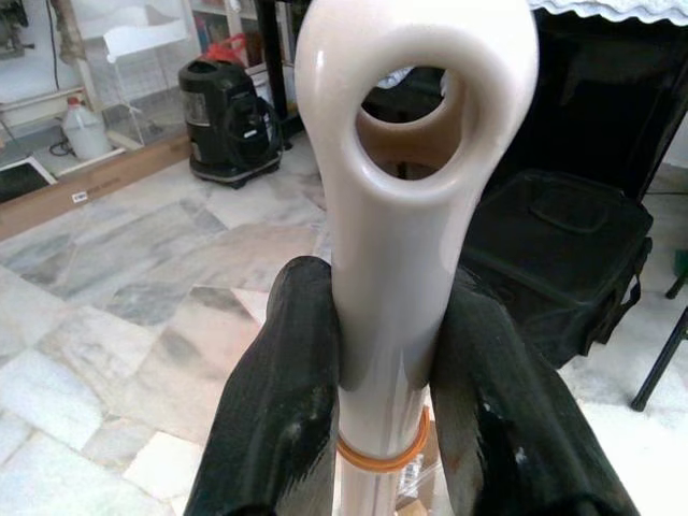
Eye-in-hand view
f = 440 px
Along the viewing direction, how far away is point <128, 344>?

Around 41 inches.

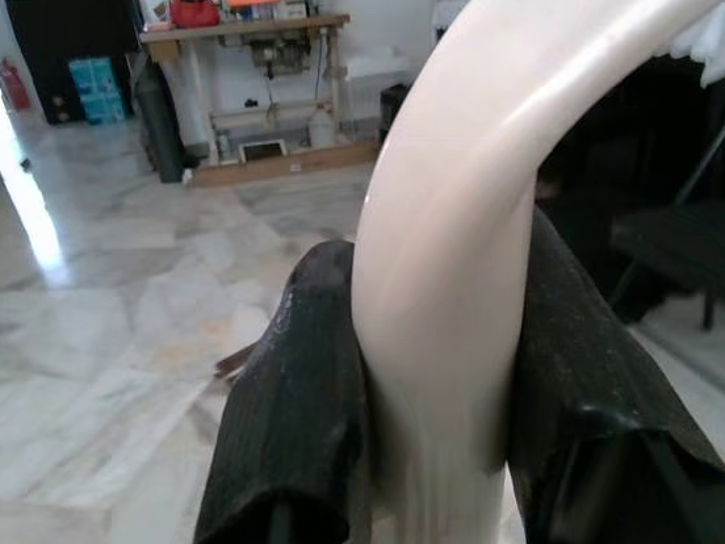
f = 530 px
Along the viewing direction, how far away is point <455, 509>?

Around 3 inches.

